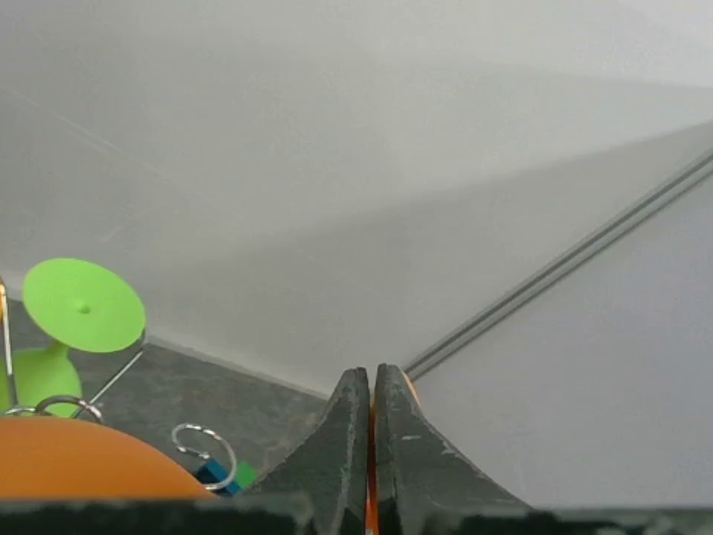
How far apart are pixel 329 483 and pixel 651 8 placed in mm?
870

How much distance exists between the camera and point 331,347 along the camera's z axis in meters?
1.123

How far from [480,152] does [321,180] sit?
225 millimetres

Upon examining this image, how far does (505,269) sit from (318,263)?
0.342m

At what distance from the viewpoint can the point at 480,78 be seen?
795mm

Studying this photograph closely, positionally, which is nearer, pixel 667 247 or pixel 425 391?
pixel 667 247

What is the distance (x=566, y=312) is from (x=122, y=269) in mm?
701

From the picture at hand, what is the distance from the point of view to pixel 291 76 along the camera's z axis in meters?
0.728

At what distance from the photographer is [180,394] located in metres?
0.913

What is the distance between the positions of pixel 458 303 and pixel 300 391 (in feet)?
1.048

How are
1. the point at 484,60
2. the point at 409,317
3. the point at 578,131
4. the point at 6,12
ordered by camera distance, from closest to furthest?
the point at 6,12, the point at 484,60, the point at 578,131, the point at 409,317

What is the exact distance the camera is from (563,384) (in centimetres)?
102.9

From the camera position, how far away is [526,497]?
999mm

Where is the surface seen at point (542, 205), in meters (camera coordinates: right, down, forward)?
(0.294, -0.097, 1.002)

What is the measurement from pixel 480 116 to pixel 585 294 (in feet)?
1.301

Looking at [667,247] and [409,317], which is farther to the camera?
[409,317]

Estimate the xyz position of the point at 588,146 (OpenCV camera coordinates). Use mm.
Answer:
(342, -178, 934)

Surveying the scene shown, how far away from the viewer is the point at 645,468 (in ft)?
2.950

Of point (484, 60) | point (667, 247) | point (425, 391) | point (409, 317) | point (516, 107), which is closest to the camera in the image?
point (484, 60)

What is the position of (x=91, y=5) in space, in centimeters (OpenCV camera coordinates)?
(-24.8, -24.5, 61.6)

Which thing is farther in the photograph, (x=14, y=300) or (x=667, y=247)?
(x=667, y=247)

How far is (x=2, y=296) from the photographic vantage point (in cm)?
35.4

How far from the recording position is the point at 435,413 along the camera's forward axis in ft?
3.832
